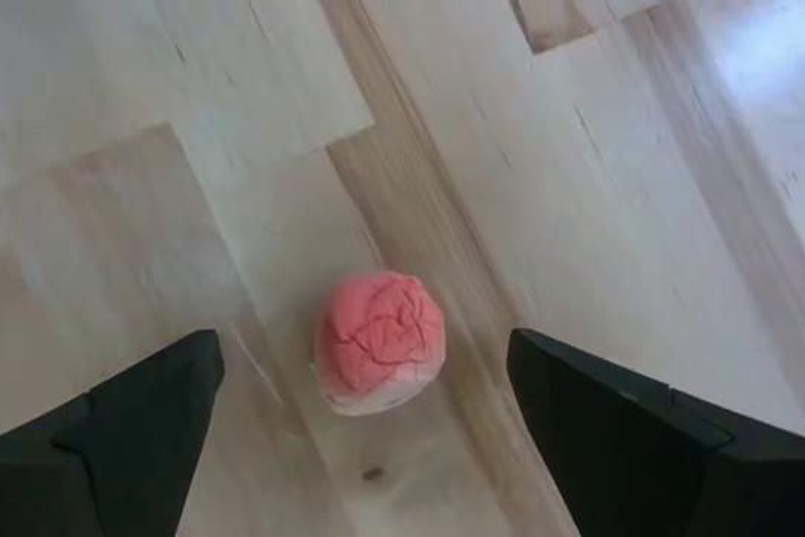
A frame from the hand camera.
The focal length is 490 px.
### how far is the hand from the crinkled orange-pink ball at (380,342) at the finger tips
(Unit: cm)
1.4 cm

